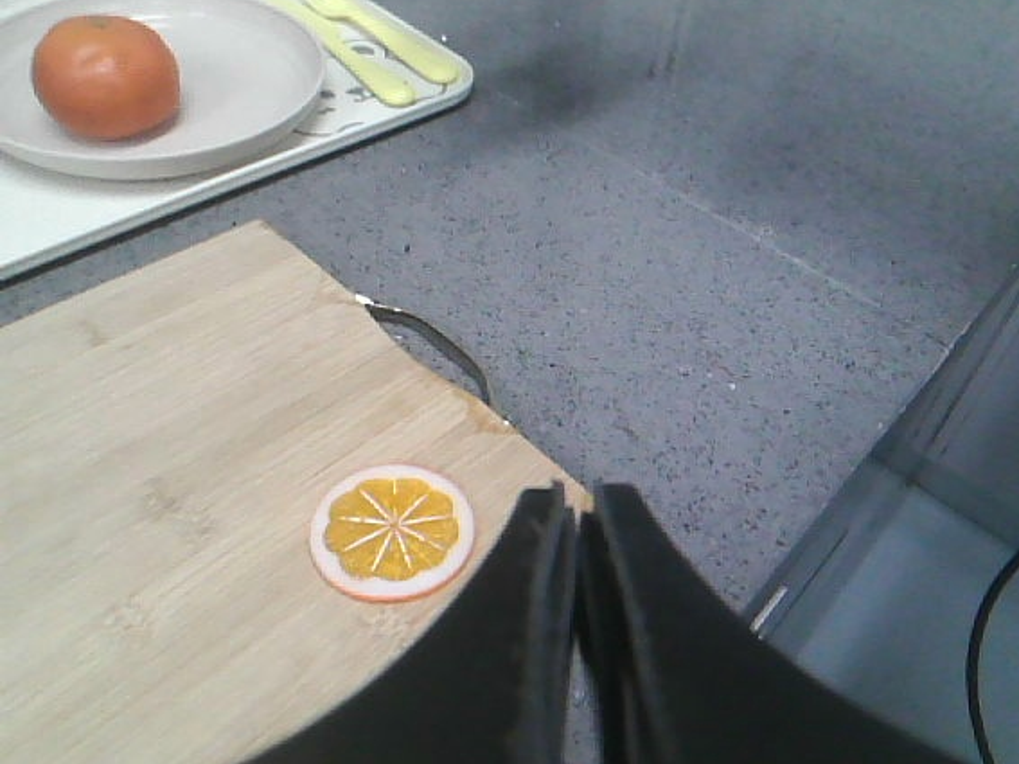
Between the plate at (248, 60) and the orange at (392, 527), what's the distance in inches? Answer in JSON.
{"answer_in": 14.9}

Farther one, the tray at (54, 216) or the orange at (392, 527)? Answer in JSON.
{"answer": "tray"}

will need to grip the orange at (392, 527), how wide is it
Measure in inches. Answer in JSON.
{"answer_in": 2.3}

